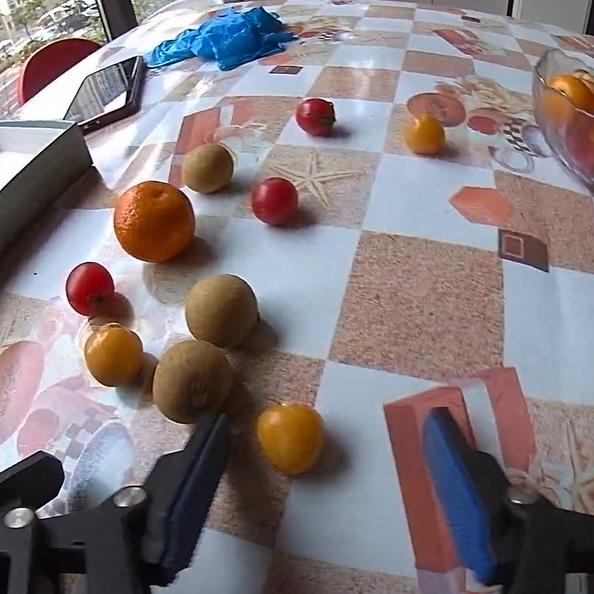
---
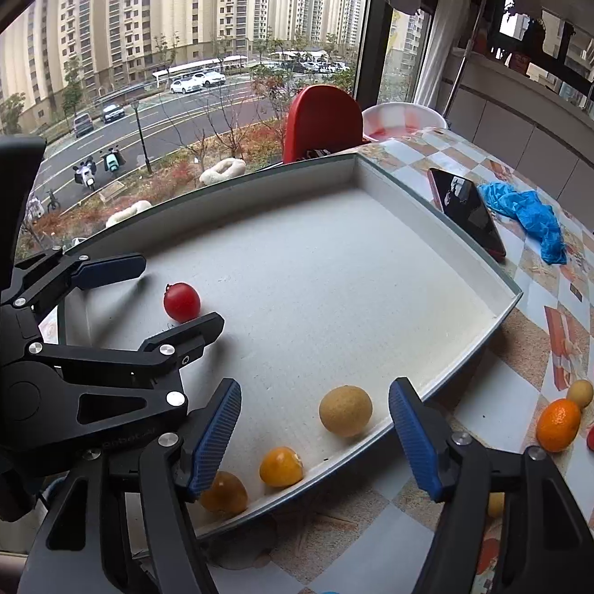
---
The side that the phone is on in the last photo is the right.
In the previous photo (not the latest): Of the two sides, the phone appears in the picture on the left.
